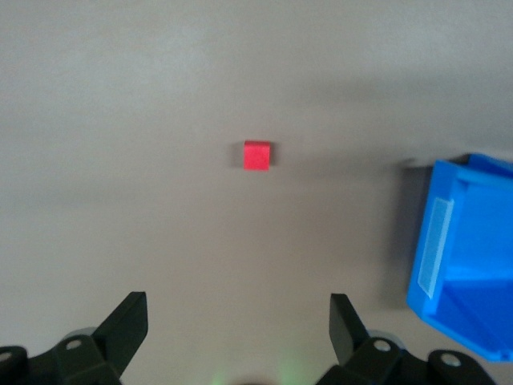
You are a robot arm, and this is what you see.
Q1. Please work out how wide the red cube is. Answer in cm.
A1. roughly 3.5 centimeters

